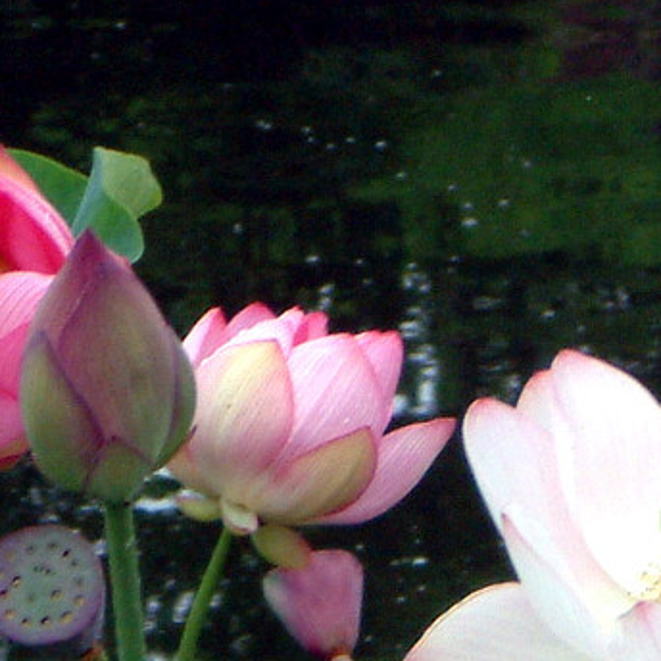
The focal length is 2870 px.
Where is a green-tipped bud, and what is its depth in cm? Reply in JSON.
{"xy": [102, 377], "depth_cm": 103.4}
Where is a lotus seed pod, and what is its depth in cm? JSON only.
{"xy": [43, 588], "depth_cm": 119.5}
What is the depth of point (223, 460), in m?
1.258
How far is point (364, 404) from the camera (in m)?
1.282
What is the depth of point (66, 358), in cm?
103.2
